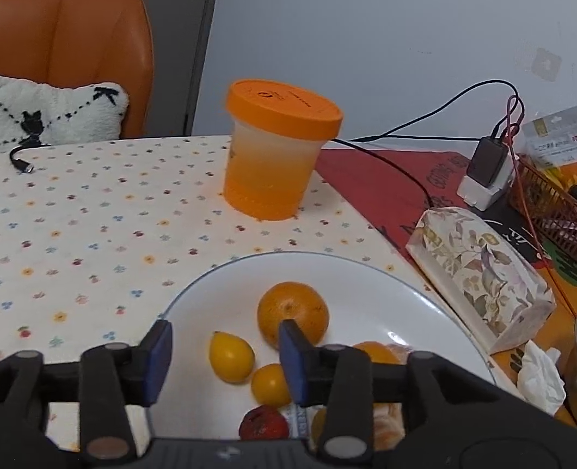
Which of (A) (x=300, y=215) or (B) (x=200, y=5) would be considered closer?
(A) (x=300, y=215)

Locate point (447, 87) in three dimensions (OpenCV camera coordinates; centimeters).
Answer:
(35.9, -31.6, 80.5)

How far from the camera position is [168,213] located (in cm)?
32.9

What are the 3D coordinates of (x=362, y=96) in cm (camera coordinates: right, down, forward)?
(20.0, -35.4, 100.4)

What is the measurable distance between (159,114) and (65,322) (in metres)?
1.62

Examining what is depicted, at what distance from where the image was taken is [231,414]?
0.641ft

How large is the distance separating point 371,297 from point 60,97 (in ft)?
2.13

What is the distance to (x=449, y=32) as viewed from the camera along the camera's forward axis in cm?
76.1

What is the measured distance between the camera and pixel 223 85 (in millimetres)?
1522

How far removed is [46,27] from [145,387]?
833 millimetres

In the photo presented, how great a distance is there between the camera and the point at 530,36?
61.7cm

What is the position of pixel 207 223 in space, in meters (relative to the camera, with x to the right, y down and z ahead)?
(-0.068, -0.009, 0.335)

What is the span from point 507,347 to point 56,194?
40.7 centimetres

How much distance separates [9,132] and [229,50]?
106.1 centimetres

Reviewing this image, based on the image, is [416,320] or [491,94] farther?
[491,94]

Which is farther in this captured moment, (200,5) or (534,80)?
(200,5)

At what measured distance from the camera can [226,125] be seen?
1549 millimetres

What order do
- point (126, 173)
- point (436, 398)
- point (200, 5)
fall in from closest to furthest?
point (436, 398) → point (126, 173) → point (200, 5)

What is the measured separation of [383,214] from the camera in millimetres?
435

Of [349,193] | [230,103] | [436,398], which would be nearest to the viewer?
[436,398]

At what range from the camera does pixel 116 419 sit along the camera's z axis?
6.6cm

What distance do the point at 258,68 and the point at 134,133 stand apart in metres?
0.76

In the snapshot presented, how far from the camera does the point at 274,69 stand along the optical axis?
4.151ft
